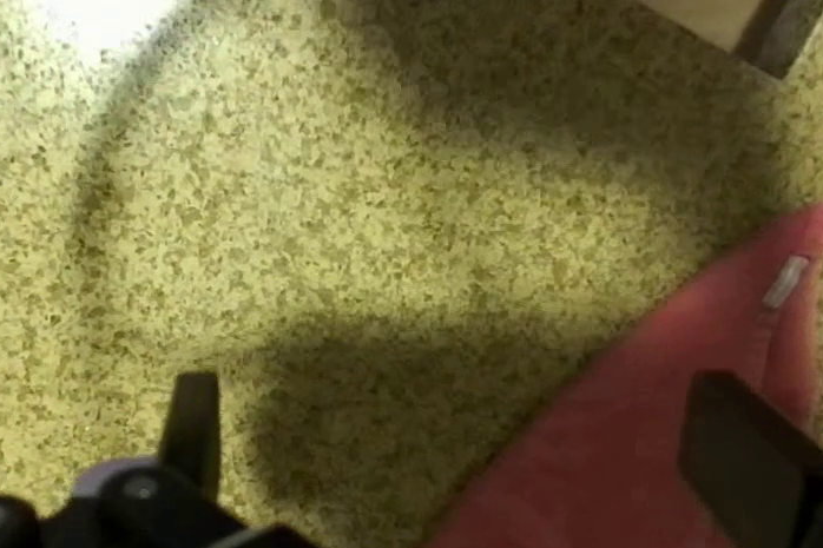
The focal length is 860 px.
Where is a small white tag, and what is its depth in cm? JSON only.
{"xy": [785, 283], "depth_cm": 43.8}
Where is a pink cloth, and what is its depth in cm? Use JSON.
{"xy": [580, 519], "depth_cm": 46.1}
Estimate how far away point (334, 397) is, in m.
0.45
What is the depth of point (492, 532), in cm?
45.2
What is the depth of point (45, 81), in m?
0.40
